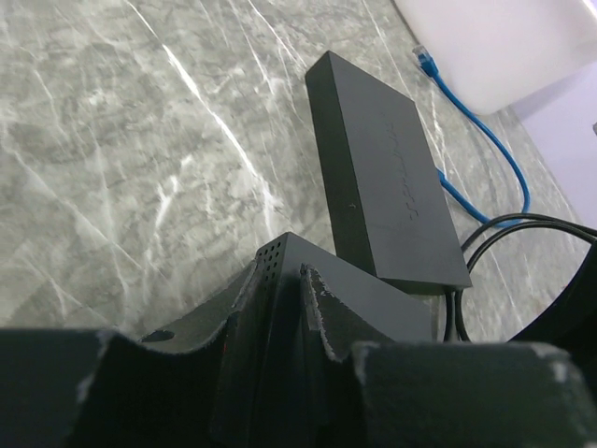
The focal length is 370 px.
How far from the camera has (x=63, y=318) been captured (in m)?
0.117

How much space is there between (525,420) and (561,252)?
0.575 meters

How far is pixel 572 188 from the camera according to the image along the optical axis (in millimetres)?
662

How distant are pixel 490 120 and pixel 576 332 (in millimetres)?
463

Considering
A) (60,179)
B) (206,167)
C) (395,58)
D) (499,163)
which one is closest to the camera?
(60,179)

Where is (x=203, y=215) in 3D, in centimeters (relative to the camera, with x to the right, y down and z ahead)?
(-4.3, -0.4, 16.4)

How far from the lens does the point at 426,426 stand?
2.9cm

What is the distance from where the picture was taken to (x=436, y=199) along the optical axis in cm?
25.7

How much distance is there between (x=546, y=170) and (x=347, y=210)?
582mm

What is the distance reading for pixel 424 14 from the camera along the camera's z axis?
1.398 ft

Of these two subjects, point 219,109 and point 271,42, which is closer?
point 219,109

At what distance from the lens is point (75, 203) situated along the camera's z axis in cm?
13.2

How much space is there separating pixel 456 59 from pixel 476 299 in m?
0.285

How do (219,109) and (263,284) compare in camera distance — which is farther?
(219,109)

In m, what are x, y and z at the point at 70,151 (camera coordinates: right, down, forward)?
(-0.087, -0.028, 0.139)

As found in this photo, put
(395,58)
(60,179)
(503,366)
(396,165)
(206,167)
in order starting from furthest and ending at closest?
(395,58) → (396,165) → (206,167) → (60,179) → (503,366)

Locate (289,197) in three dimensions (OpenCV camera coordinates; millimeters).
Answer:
(-5, -14, 203)

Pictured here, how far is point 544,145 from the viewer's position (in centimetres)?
66.7

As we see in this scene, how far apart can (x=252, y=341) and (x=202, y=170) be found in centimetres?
9.4

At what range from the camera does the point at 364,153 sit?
221mm

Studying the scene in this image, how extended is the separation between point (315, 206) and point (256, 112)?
0.064 m

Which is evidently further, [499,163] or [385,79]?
[499,163]

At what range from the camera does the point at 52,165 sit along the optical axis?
5.22 inches
